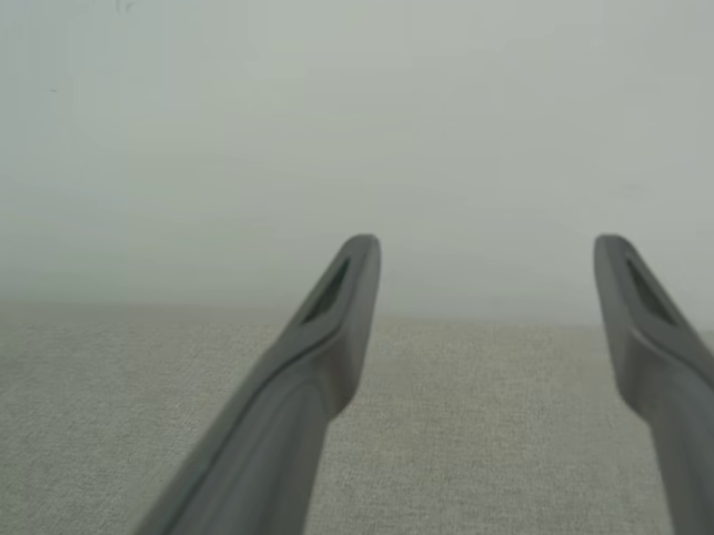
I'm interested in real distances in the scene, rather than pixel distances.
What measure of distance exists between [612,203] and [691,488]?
0.558 m

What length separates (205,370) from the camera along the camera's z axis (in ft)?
1.429

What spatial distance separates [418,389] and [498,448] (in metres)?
0.078

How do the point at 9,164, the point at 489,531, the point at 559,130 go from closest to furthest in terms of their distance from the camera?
1. the point at 489,531
2. the point at 559,130
3. the point at 9,164

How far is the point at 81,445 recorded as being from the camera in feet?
1.231

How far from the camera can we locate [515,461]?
321mm

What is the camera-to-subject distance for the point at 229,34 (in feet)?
1.936

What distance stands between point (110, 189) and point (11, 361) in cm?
29.1

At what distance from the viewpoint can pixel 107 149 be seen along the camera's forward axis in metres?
0.688

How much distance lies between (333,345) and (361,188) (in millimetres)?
549

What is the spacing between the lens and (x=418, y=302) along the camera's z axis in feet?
2.202

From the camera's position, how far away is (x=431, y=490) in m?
0.311

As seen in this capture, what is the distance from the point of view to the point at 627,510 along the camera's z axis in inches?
11.08

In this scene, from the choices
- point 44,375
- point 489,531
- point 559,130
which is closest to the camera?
point 489,531

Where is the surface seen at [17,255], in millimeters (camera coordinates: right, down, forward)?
(-427, -18, 796)

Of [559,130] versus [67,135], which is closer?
[559,130]

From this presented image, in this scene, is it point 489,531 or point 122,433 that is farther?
point 122,433

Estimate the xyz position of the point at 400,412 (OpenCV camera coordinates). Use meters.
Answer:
(0.029, 0.095, 0.372)

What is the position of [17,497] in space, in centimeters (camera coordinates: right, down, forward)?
(-18.0, 12.3, 34.4)

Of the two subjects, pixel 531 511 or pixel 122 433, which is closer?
pixel 531 511

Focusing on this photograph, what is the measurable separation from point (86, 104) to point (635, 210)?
2.060 feet

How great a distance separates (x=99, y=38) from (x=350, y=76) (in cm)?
27.4

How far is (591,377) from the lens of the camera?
1.250 feet
